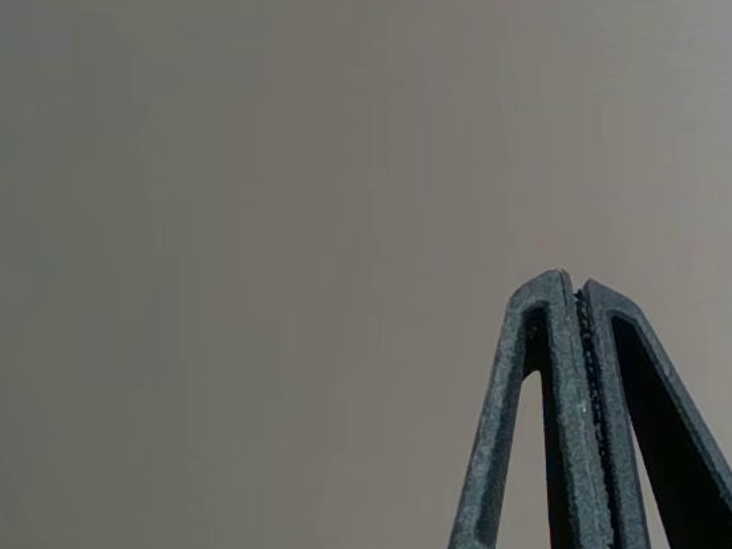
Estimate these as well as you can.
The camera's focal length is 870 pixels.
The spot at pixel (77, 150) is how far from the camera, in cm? 48.5 centimeters
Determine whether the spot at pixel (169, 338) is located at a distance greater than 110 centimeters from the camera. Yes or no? No
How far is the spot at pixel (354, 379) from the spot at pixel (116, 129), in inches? 7.8 inches
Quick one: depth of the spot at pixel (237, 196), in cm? 49.1 centimeters
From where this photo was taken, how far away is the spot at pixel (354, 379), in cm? 54.7 centimeters
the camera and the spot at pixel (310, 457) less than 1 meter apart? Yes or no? Yes
